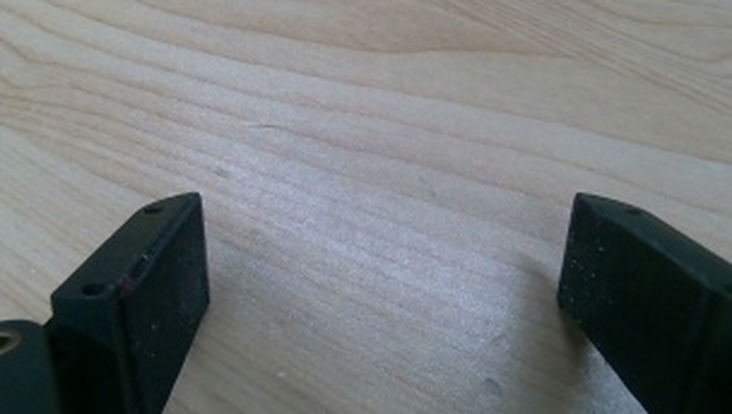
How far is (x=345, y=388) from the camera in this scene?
0.310ft

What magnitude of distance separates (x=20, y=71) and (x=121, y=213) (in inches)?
2.09

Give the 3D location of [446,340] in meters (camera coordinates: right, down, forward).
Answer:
(0.015, 0.025, 0.100)

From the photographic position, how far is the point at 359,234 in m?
0.11

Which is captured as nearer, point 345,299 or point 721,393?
point 721,393

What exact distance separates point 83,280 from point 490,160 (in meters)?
0.09

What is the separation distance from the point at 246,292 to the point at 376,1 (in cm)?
8.8

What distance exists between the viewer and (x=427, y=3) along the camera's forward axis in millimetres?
143

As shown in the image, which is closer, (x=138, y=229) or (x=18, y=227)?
(x=138, y=229)

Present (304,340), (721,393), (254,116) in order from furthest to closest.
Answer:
(254,116) → (304,340) → (721,393)

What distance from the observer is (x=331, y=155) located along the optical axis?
0.388 ft

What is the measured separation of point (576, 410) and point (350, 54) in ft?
0.31

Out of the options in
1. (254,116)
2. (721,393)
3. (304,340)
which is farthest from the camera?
(254,116)

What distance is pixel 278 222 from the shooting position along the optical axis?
0.11 meters

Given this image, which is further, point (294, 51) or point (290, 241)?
point (294, 51)

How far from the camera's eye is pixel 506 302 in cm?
10.4

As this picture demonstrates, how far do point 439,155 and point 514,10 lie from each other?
53 millimetres

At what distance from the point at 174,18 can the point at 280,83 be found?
38 mm

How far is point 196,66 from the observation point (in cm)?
12.9

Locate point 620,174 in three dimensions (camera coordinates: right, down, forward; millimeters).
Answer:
(56, -7, 119)

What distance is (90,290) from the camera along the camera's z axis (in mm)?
62

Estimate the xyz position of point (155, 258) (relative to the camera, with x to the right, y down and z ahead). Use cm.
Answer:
(-2.9, 0.7, 6.9)

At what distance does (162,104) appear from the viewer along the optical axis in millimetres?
123
